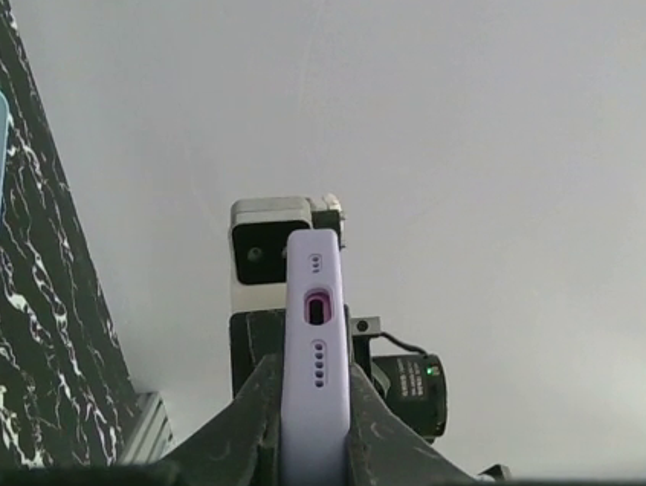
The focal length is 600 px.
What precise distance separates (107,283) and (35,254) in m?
0.183

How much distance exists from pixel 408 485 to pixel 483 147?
72.3 centimetres

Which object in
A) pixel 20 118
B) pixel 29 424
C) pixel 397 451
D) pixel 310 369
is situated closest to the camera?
pixel 397 451

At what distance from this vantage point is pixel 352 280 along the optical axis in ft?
2.670

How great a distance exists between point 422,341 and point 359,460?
77.7cm

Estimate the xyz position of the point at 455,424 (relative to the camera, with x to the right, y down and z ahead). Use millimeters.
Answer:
(202, 276, 885)

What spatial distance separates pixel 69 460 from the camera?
58.0cm

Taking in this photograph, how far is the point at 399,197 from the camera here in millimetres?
777

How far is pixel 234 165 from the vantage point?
0.768 meters

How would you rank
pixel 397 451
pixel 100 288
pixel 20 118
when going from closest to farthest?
pixel 397 451, pixel 20 118, pixel 100 288

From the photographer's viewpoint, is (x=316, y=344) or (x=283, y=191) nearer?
(x=316, y=344)

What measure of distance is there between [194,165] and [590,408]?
0.670 meters

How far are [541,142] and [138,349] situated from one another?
61.0 centimetres

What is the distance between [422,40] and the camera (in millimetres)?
718

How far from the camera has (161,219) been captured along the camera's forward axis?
2.588 feet

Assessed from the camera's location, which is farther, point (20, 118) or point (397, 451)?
point (20, 118)

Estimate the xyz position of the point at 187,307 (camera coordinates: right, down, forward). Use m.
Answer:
(-0.190, 0.092, 0.829)

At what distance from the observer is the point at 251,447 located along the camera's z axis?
0.086 m

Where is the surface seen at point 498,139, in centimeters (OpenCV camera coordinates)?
(21.8, -12.7, 75.1)

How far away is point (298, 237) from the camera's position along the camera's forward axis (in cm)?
14.2

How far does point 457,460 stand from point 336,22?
65.7cm

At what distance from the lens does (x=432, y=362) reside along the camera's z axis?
1.265 feet

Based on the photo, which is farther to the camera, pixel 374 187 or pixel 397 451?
pixel 374 187
